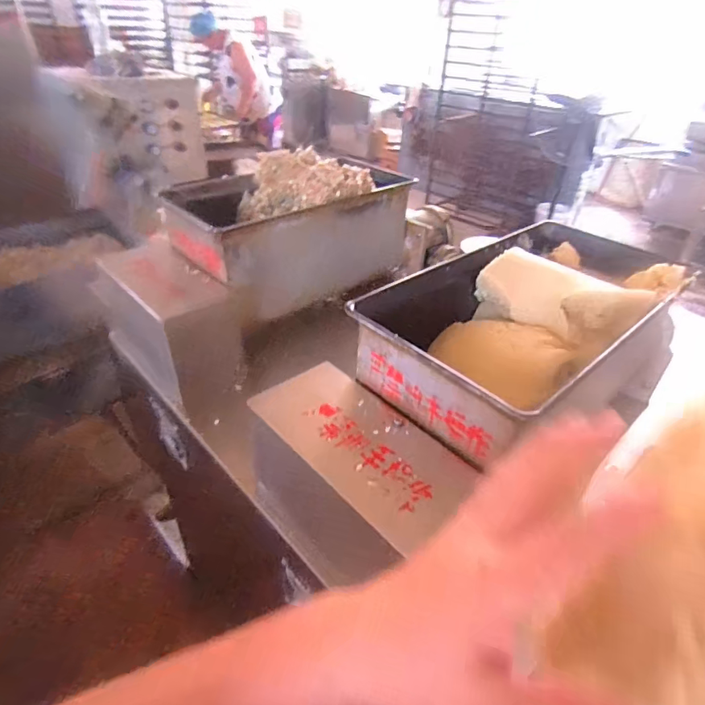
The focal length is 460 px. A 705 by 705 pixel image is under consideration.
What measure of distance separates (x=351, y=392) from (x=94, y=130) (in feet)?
5.75

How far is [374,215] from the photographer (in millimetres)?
944

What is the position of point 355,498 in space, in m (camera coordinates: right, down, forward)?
(0.003, 0.138, 0.431)

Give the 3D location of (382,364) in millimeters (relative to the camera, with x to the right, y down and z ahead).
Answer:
(35, 14, 530)

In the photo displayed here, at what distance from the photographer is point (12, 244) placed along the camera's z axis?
4.975 feet

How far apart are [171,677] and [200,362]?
0.60 metres

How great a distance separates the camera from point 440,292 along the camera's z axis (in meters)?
0.65

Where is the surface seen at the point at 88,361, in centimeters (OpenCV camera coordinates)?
(-72.4, 2.5, 125.7)

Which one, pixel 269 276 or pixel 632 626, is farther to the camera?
pixel 269 276

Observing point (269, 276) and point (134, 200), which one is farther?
point (134, 200)

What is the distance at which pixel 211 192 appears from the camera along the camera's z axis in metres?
0.90

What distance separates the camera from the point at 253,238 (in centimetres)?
76.5

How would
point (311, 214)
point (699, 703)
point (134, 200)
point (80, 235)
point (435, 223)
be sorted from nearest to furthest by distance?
1. point (699, 703)
2. point (311, 214)
3. point (435, 223)
4. point (80, 235)
5. point (134, 200)

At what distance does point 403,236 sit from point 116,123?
54.66 inches

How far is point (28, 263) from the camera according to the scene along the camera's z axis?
1.53 meters

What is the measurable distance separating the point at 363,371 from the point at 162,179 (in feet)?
5.93

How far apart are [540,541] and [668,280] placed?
22.52 inches

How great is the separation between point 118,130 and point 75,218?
411 millimetres

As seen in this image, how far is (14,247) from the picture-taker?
1522 millimetres

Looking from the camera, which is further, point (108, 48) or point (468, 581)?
point (108, 48)

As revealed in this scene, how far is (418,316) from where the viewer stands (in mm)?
644

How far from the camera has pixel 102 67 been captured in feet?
5.68

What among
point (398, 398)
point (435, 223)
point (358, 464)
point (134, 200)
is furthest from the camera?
point (134, 200)
